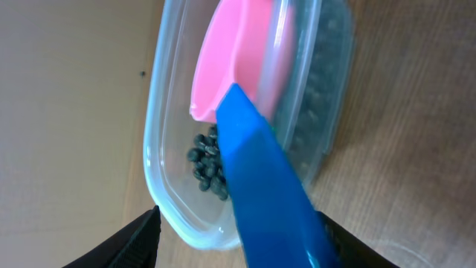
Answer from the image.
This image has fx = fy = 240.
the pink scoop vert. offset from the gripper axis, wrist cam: 6cm up
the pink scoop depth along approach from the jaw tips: 3cm
